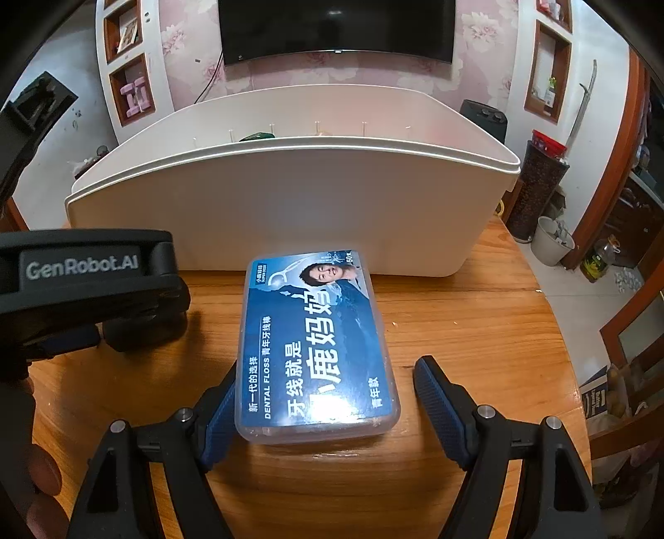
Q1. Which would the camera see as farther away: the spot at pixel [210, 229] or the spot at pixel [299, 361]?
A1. the spot at pixel [210, 229]

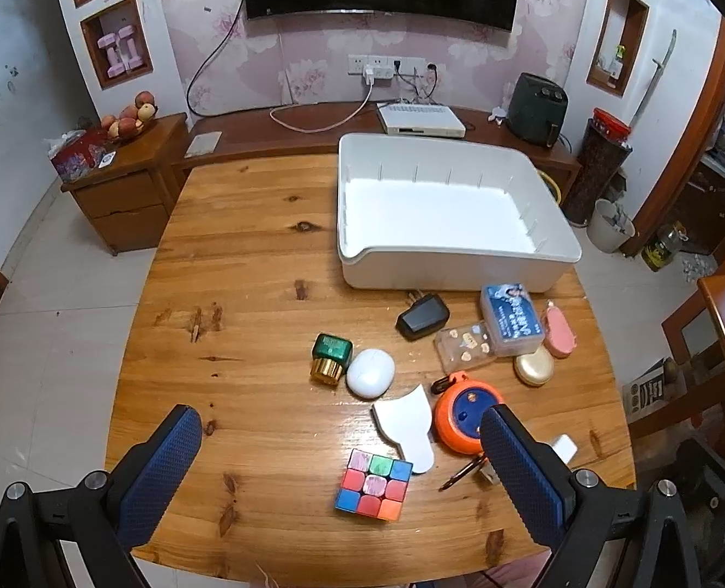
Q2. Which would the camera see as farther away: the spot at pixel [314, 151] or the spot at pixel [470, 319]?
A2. the spot at pixel [314, 151]

